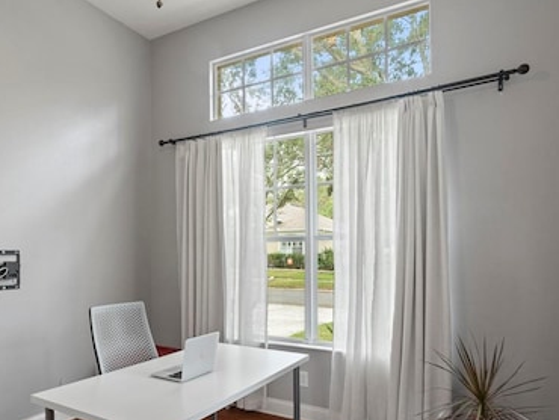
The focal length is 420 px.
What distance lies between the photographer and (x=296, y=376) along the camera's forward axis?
244cm

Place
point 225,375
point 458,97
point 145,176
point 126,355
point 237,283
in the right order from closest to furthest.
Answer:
point 225,375 < point 126,355 < point 458,97 < point 237,283 < point 145,176

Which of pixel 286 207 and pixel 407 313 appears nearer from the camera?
pixel 407 313

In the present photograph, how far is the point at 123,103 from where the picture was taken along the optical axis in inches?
152

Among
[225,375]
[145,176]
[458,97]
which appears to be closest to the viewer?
[225,375]

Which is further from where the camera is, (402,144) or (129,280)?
(129,280)

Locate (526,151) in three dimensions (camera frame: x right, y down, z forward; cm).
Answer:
(144, -33, 270)

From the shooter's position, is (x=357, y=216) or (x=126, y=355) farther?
(x=357, y=216)

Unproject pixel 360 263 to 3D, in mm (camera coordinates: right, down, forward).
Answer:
(551, 391, 3015)

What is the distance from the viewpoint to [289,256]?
3445 millimetres

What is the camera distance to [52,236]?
308 cm

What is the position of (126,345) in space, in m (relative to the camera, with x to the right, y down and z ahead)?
(-0.94, 0.83, 2.43)

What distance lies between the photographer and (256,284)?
3400 mm

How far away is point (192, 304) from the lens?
11.8 feet

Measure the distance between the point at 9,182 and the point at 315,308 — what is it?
8.02 ft

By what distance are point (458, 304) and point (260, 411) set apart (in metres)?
1.74

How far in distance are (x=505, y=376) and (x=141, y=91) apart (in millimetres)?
3772

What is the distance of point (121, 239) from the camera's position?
3.71 metres

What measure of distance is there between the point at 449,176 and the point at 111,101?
285 centimetres

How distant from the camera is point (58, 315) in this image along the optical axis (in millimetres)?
3073

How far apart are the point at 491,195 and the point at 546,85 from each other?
2.24 feet

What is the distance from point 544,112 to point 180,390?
255 centimetres

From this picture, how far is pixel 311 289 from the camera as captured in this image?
3.34 metres
